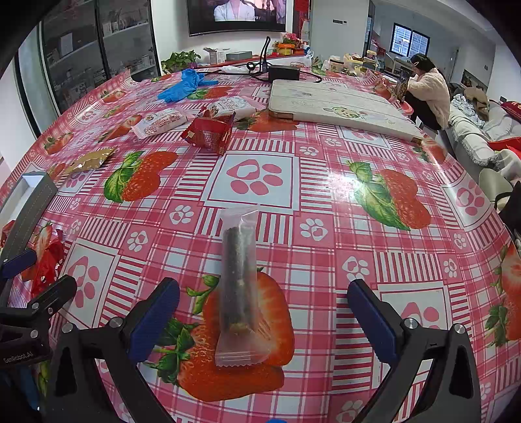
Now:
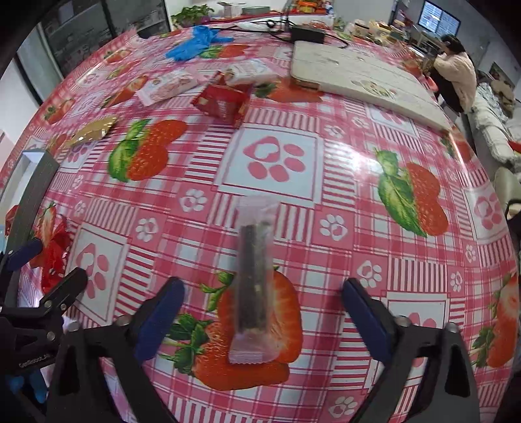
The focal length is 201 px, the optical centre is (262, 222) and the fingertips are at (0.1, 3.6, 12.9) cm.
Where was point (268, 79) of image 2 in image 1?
[248, 113]
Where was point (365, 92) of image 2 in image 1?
[336, 116]
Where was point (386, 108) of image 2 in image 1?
[357, 128]
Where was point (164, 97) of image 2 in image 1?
[156, 131]
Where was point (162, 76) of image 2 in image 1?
[155, 114]
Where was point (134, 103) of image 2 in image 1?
[130, 138]
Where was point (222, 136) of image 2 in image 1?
[208, 162]
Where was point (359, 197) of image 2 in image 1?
[336, 202]
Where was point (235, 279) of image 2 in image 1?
[220, 280]
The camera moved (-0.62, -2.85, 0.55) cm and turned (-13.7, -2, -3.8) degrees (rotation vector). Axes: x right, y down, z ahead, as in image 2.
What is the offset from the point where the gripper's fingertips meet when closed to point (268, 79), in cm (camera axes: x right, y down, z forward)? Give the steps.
Match in image 1: (248, 113)
Lens distortion: too large to triangulate
Depth by eye ≈ 17.8 cm
Right of the camera ≈ 0.6 cm
Down from the camera ≈ -15.6 cm
From the fingertips = (right, down, depth) − fingertips = (0.6, -15.6, 17.8) − (0.1, 3.6, 12.9) = (0.5, -19.2, 4.9) cm
Is that point where the fingertips would close? no
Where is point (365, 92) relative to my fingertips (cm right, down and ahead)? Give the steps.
Match in image 1: (336, 116)
Lens distortion: too large to triangulate
Depth by eye ≈ 17.9 cm
Right of the camera ≈ 12.3 cm
Down from the camera ≈ -15.5 cm
From the fingertips = (right, down, depth) − fingertips = (12.3, -15.5, 17.9) − (0.1, 3.6, 12.9) = (12.2, -19.1, 5.0) cm
Is that point where the fingertips would close? no
